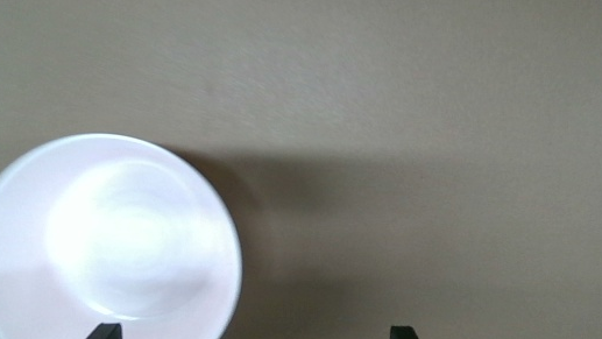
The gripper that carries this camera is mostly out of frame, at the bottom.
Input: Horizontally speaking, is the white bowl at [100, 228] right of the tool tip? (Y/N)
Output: N
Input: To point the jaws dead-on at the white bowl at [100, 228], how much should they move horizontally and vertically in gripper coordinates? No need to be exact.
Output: Left by 9 cm, up by 2 cm.
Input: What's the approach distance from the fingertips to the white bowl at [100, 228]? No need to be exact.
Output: Approx. 8 cm.
